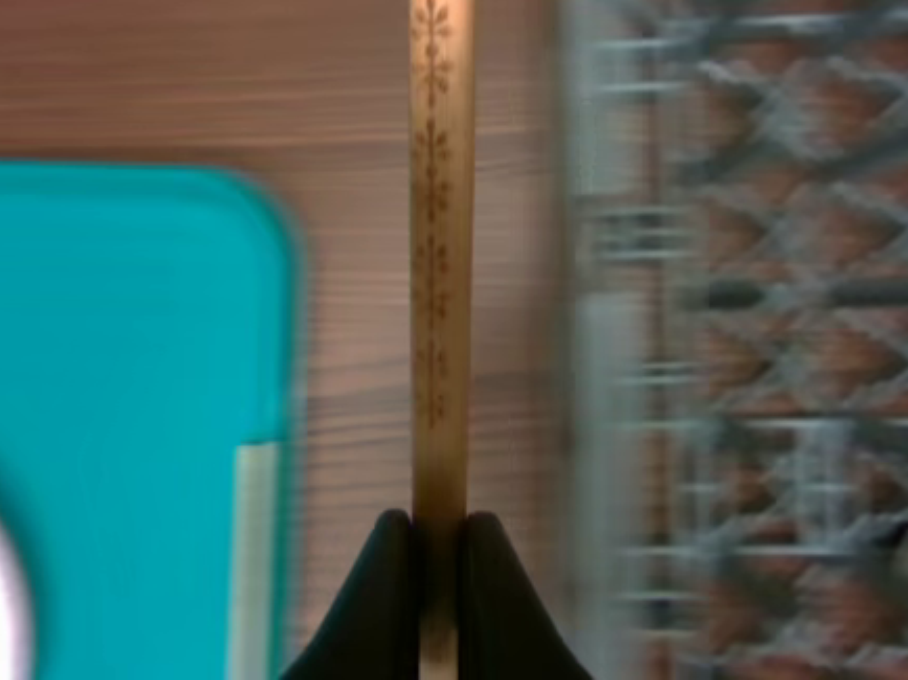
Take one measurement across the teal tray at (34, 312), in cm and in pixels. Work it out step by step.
Physical span ≈ 20.2 cm
Opposite edges: (29, 588), (36, 164)
Span in pixels = √((36 - 29)² + (588 - 164)²) = 424 px
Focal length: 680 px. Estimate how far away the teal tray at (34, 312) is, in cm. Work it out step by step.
Depth = focal length · physical span / span in pixels = 680 · 20.2 / 424 = 32.4 cm
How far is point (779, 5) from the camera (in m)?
0.284
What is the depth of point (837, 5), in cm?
28.4
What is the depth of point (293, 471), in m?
0.311
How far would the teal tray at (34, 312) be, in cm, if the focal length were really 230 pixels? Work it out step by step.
Depth = focal length · physical span / span in pixels = 230 · 20.2 / 424 = 11.0 cm
